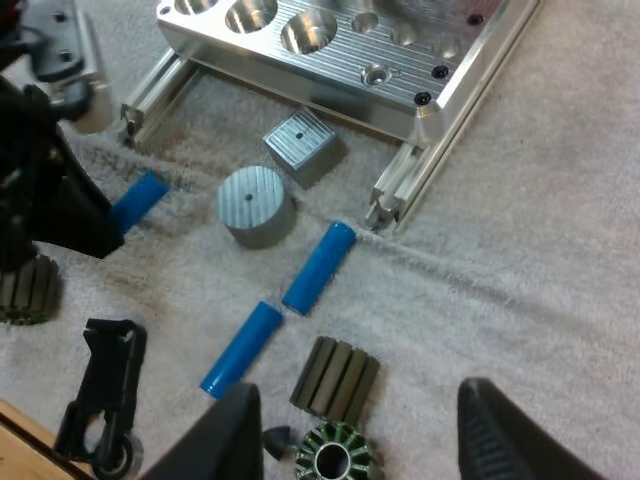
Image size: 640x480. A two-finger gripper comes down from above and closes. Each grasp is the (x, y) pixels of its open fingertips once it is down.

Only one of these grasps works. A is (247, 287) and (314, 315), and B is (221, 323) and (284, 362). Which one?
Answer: B

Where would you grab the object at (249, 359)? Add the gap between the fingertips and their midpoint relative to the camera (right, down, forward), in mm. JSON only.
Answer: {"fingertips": [[221, 337], [268, 369]], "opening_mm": 40, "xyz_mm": [-52, 65, 384]}

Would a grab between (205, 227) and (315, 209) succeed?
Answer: Yes

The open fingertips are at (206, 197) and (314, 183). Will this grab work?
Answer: No

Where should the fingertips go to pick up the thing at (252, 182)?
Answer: [[213, 216], [307, 206]]

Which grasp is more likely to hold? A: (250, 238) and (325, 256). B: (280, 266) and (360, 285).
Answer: B

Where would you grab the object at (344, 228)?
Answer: [[297, 258], [347, 283]]

